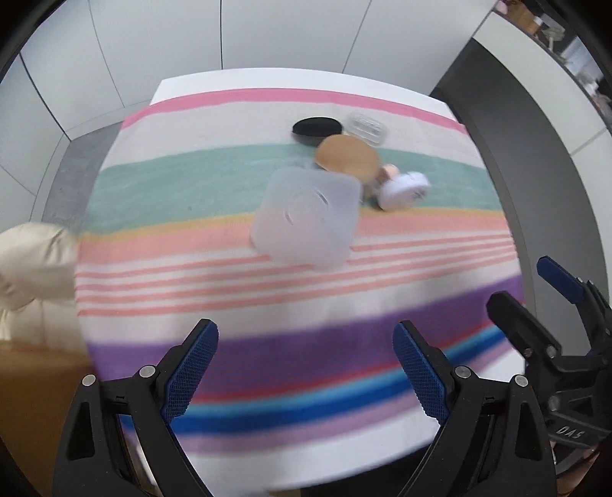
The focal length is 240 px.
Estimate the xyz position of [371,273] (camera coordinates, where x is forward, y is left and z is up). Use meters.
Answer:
(0.218, -0.064, -0.015)

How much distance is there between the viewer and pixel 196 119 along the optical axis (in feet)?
0.76

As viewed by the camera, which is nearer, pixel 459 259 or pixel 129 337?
pixel 129 337

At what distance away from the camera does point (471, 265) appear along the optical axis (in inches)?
9.73

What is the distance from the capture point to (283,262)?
0.21 meters

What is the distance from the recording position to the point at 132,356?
155 mm

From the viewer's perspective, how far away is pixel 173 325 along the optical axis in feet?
0.57

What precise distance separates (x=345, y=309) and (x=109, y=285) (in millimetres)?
226

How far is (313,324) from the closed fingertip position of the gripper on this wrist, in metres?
0.07

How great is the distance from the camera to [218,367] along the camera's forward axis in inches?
6.79

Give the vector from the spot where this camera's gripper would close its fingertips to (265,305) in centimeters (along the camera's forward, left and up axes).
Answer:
(6.3, 3.3, -0.5)

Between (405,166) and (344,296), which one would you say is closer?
(344,296)

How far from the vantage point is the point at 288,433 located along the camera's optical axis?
0.17 metres

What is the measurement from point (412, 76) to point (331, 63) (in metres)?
0.36

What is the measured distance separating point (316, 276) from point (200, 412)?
163 mm

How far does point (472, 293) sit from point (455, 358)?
0.275 feet

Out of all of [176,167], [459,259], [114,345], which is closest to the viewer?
[114,345]

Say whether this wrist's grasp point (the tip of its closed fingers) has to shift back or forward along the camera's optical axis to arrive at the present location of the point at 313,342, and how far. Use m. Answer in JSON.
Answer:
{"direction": "forward", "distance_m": 0.062}

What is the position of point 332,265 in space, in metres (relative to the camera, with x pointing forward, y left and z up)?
(0.212, -0.026, -0.007)

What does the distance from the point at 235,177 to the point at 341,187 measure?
10.7cm

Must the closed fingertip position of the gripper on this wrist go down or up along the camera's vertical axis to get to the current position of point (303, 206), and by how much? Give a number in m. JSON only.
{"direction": "up", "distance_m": 0.077}

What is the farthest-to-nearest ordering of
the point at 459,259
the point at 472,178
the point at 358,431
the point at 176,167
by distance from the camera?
the point at 472,178 → the point at 459,259 → the point at 176,167 → the point at 358,431

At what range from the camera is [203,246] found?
0.644ft

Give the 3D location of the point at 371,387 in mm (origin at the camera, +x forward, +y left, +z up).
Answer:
(190, -63, -121)

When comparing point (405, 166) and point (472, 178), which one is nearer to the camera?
point (405, 166)

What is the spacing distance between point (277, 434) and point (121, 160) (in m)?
0.34

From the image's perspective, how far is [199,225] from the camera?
20.0 cm
